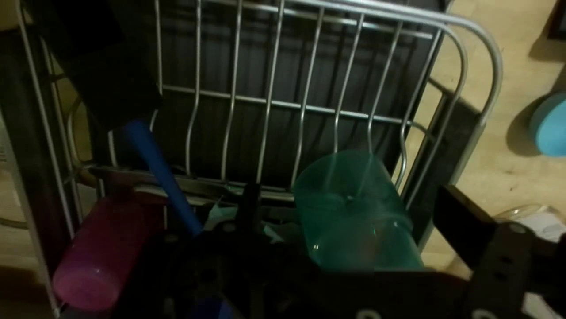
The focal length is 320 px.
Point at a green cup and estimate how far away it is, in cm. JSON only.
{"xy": [353, 217], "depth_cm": 23.3}
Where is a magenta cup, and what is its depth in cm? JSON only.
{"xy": [90, 281], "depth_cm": 26.7}
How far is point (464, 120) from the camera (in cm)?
23.0
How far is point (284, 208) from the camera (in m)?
0.326
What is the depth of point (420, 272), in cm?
9.5
